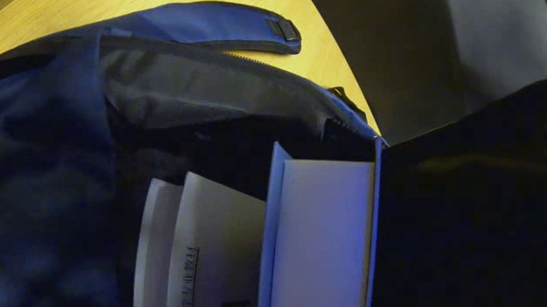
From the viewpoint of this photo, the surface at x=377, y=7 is 315 mm away.
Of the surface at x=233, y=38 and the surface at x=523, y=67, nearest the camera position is the surface at x=233, y=38.
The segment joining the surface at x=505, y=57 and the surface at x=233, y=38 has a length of 333 mm.
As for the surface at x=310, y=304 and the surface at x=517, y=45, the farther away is the surface at x=517, y=45.
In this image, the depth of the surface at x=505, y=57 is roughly 253 mm.
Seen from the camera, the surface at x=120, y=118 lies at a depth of 106 mm.
